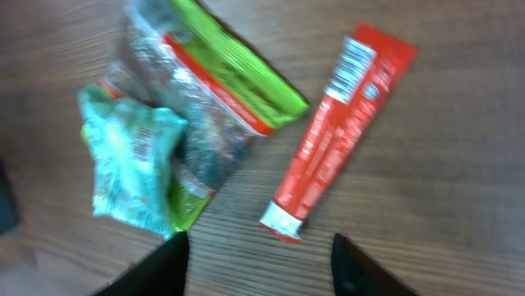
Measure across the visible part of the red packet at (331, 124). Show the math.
Real span ≈ 14.9 cm
Edges: (267, 228), (387, 36)
Span in pixels = √((387 − 267)² + (228 − 36)²) = 226 px
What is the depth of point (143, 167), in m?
0.189
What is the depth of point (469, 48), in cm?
13.4
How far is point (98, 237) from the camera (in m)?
0.324
